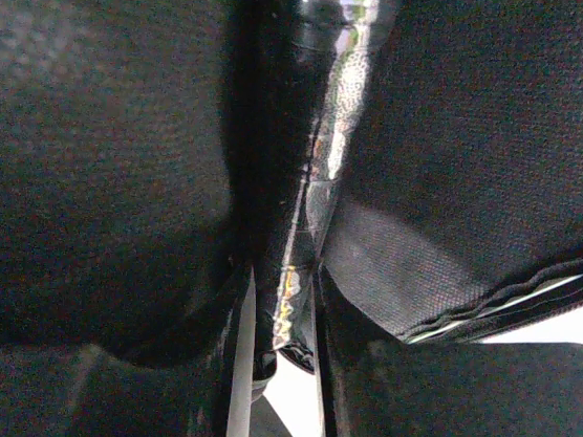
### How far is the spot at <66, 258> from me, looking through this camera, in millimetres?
around 75 mm

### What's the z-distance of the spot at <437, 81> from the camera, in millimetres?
around 98 mm

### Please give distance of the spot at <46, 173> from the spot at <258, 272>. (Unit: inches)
around 3.1 in

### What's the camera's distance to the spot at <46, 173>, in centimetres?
around 6.4 cm

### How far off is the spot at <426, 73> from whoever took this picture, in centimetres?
around 9.9 cm

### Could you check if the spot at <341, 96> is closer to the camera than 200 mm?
yes

